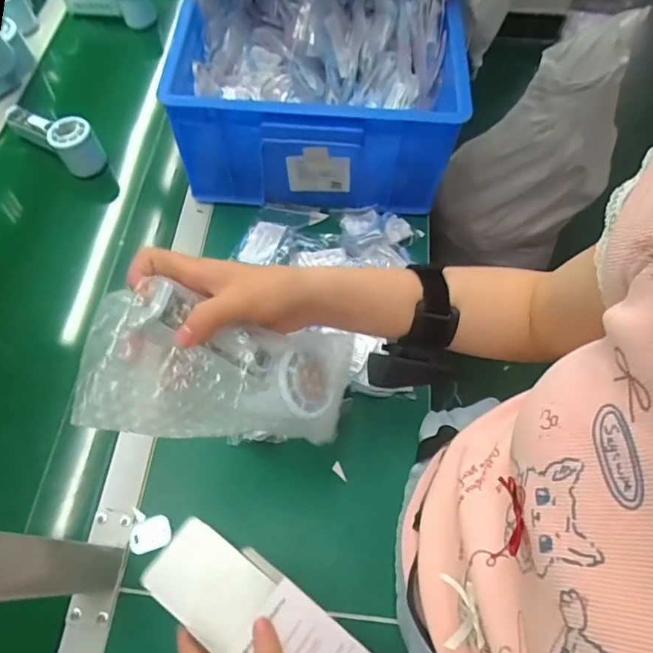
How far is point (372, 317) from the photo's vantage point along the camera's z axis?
1.166 feet

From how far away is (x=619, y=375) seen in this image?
0.194 m

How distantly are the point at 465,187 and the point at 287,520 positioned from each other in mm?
823

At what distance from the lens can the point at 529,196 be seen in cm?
103.5

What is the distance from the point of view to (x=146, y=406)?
28.5 cm

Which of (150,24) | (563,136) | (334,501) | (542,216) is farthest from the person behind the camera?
(542,216)

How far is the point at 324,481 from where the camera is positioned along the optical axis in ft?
1.652

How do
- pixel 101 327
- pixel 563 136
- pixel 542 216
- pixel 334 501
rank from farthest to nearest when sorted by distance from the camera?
pixel 542 216 → pixel 563 136 → pixel 334 501 → pixel 101 327

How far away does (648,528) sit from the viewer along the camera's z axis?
171mm

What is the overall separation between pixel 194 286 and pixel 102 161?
48.5 centimetres

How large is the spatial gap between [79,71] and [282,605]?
39.88 inches

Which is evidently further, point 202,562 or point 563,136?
point 563,136

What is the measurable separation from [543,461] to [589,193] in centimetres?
101.7

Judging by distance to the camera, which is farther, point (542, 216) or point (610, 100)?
point (542, 216)

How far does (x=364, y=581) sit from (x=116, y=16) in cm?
93.2

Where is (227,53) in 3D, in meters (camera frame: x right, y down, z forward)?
(-0.132, -0.362, 0.639)

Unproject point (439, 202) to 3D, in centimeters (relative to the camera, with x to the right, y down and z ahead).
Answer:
(25.7, -28.1, 110.5)

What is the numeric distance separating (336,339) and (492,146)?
74.7 centimetres

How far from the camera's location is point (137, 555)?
453 millimetres

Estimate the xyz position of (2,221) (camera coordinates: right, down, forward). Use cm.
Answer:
(-55.2, -17.8, 80.0)

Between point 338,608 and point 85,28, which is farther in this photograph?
point 85,28

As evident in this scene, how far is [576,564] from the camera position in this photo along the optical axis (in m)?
0.187

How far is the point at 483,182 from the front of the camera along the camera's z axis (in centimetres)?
102.8
